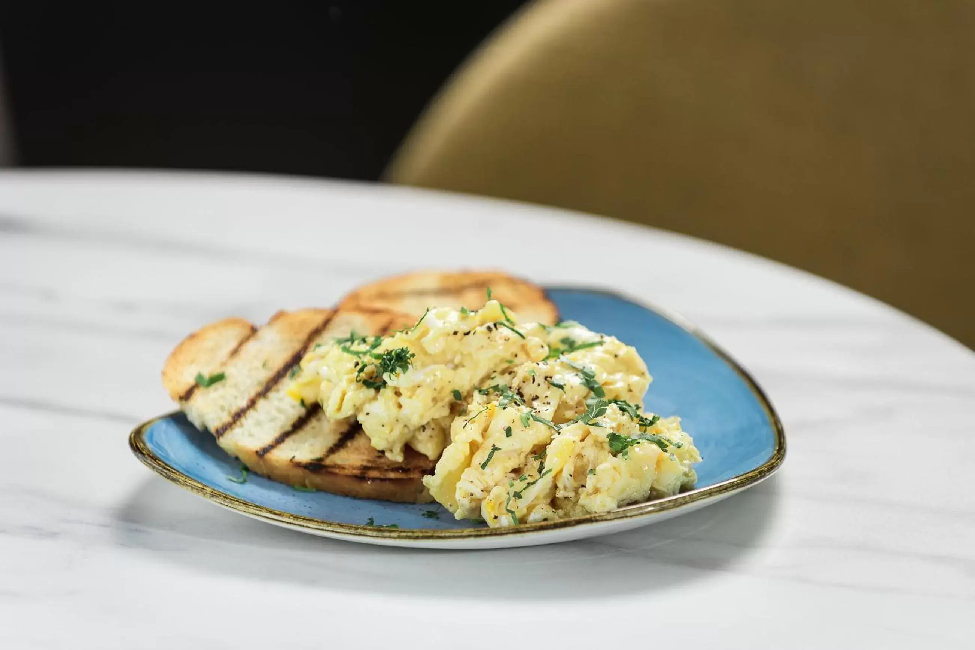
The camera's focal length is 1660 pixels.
What's the span of the breakfast plate of food located at column 461, row 417 along its longest direction (centimetres)? Reply in plain English. -> I'd guess 25.7 cm.
How far does the scrambled egg located at column 506, row 414 extend at its longest (centimetres)? Reply in plain English. -> It's about 16.0 cm long.
What's the camera depth reading for the breakfast plate of food located at column 461, row 417 (centimetres)? Reply in plain English. -> Looks like 64.6 cm.
